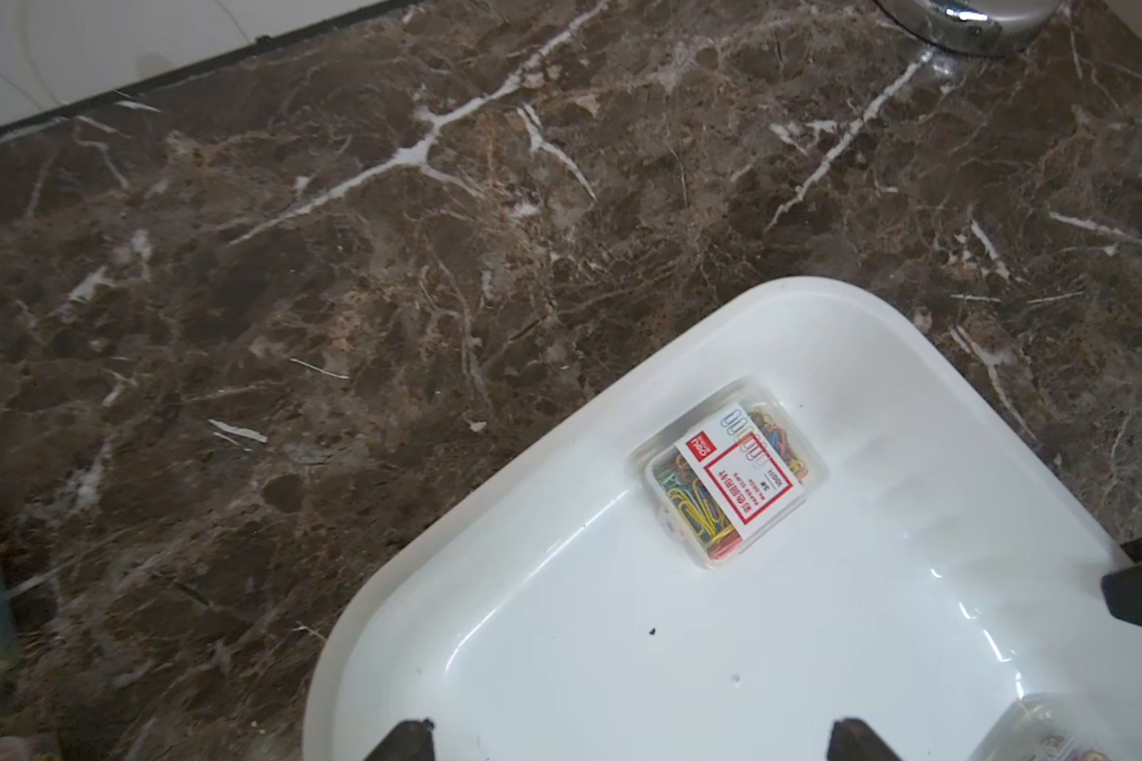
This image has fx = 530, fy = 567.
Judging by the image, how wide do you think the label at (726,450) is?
around 3.4 cm
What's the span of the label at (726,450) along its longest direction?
around 4.9 cm
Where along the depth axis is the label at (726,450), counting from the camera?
around 22.9 cm
